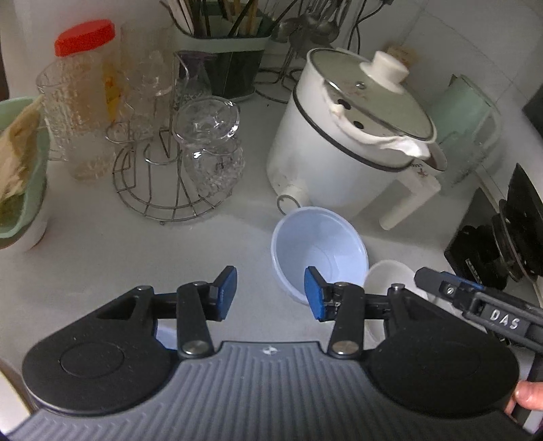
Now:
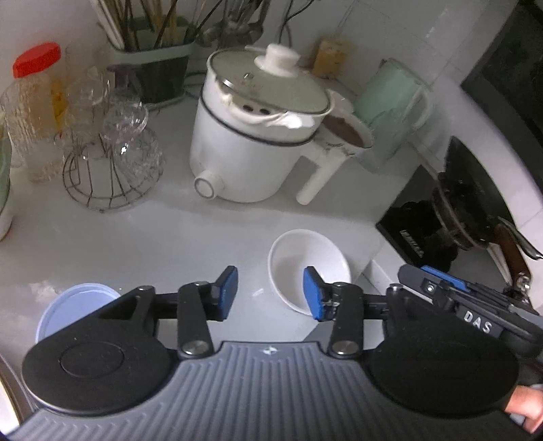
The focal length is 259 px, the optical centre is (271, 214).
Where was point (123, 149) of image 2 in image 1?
[197, 154]
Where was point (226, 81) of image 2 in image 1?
[336, 89]
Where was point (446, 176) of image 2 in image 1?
[508, 204]
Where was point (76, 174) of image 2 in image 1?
[131, 175]
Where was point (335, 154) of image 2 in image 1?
[431, 182]
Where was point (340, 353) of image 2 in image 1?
on the gripper
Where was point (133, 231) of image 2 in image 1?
[202, 250]
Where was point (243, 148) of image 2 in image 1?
[342, 166]
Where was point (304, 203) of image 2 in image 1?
[387, 228]
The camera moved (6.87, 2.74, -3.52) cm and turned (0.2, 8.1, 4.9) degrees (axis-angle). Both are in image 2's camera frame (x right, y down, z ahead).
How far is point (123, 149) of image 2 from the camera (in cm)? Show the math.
Same point in image 1: (197, 154)
Lens distortion: too large to triangulate
Estimated depth ~ 26.8 cm
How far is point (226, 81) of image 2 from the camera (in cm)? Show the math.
Same point in image 1: (336, 89)
Lens distortion: too large to triangulate
Estimated depth ~ 25.1 cm
